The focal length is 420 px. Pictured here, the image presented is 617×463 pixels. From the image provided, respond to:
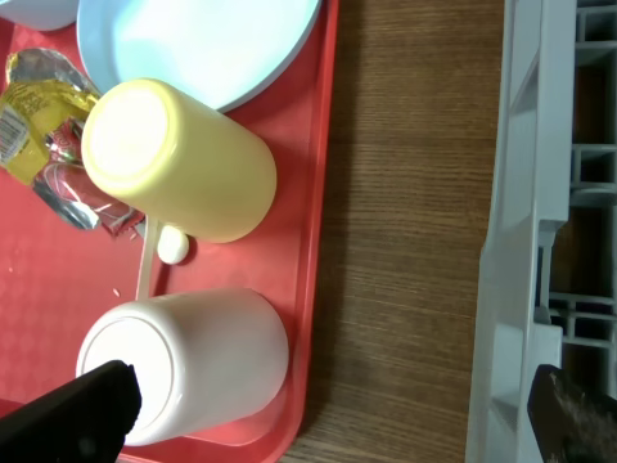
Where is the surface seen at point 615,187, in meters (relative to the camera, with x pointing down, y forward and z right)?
(-0.019, 0.166, 0.128)

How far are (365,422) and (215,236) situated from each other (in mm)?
132

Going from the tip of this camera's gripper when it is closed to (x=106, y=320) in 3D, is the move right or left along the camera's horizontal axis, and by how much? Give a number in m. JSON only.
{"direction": "left", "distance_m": 0.087}

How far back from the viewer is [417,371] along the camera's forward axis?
21.4 centimetres

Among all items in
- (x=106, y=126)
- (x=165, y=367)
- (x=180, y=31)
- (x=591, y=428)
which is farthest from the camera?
(x=180, y=31)

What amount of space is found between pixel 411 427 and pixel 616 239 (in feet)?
0.43

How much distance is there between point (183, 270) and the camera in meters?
0.26

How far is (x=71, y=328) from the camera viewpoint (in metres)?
0.29

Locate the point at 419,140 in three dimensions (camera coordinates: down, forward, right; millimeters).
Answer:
(-51, 232, 63)

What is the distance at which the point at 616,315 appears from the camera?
0.553 ft

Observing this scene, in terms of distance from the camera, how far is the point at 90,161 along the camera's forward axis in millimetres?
192

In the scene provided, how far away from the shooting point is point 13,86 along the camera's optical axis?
255 millimetres

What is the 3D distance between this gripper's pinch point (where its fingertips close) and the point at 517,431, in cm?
5.8

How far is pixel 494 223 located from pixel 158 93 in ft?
0.52

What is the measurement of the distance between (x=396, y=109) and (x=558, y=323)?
0.461 ft

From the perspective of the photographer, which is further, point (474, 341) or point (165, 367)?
point (474, 341)

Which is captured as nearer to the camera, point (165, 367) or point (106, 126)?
point (165, 367)

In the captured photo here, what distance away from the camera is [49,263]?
303 millimetres

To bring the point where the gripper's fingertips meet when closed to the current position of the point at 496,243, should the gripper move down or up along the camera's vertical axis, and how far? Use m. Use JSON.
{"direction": "up", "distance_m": 0.029}

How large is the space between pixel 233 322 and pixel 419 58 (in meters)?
0.18

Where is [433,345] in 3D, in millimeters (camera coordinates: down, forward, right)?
(59, 213, 65)

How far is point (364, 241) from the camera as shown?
9.20 inches

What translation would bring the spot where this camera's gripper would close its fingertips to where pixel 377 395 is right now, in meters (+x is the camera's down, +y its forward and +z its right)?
(0.052, 0.123, 0.032)

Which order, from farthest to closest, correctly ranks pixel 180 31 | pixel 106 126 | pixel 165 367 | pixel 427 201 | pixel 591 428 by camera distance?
pixel 180 31 > pixel 427 201 > pixel 106 126 > pixel 165 367 > pixel 591 428

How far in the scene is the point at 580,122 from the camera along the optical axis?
204 mm

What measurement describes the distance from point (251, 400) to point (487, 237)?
0.14m

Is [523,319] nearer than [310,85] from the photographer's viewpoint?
Yes
